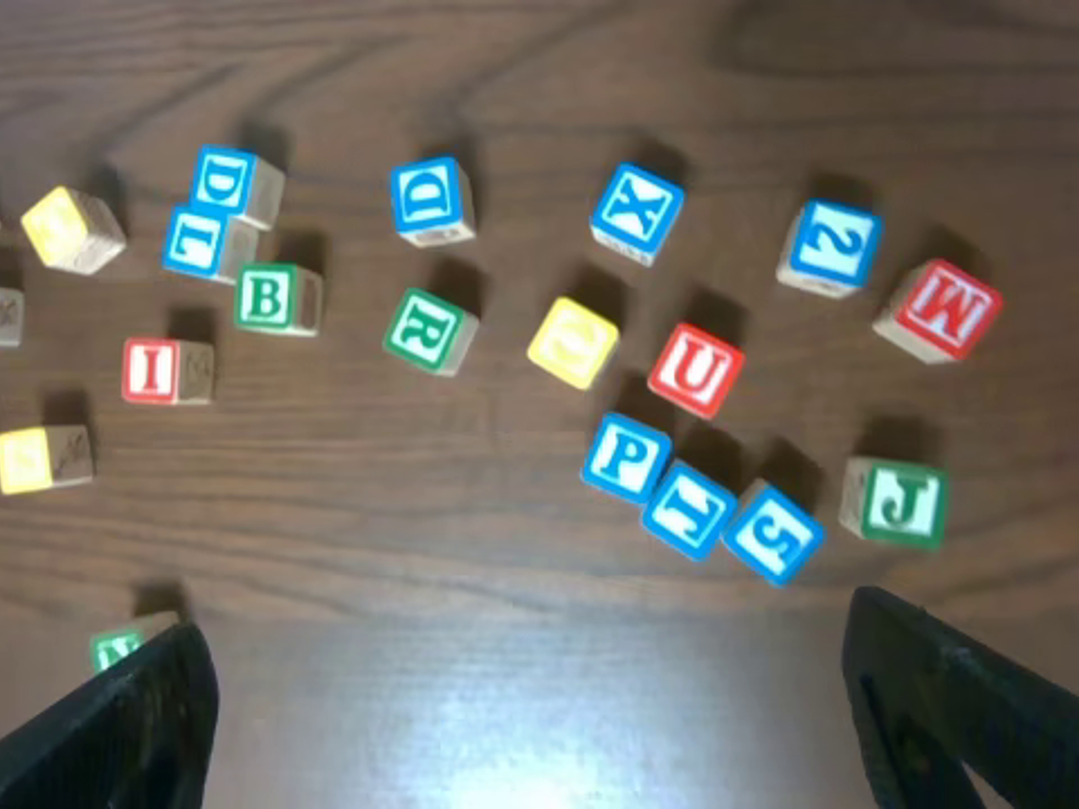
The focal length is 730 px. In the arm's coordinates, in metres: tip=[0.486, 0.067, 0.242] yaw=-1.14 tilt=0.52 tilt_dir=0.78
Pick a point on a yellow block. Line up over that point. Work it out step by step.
Yellow block: pixel (21, 448)
Spot straight below the gripper: (610, 508)
Offset right in the picture: about -0.292 m
Offset up in the picture: about 0.026 m
Picture right, in the arm's axes = (cos(yaw), sin(yaw)) = (cos(-1.14), sin(-1.14)) = (0.418, -0.909)
Picture up, in the arm's axes = (-sin(yaw), cos(yaw)) = (0.909, 0.418)
Move = offset right * picture right + offset up * picture up = -0.292 * (0.418, -0.909) + 0.026 * (0.909, 0.418) = (-0.098, 0.276) m
Goal = tip + move = (0.486, 0.067) + (-0.098, 0.276) = (0.388, 0.343) m
Length of the move = sqrt((-0.098)^2 + 0.276^2) = 0.293 m
Lined up to begin with (within 0.02 m)? 0.293 >= 0.02, so no
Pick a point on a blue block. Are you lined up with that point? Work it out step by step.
Blue block: pixel (630, 450)
Spot straight below the gripper: (610, 508)
Offset right in the picture: about 0.010 m
Offset up in the picture: about 0.027 m
Picture right, in the arm's axes = (cos(yaw), sin(yaw)) = (cos(-1.14), sin(-1.14)) = (0.418, -0.909)
Picture up, in the arm's axes = (-sin(yaw), cos(yaw)) = (0.909, 0.418)
Move = offset right * picture right + offset up * picture up = 0.010 * (0.418, -0.909) + 0.027 * (0.909, 0.418) = (0.029, 0.002) m
Goal = tip + move = (0.486, 0.067) + (0.029, 0.002) = (0.515, 0.069) m
Length of the move = sqrt(0.029^2 + 0.002^2) = 0.029 m
Lined up (within 0.02 m)? 0.029 >= 0.02, so no
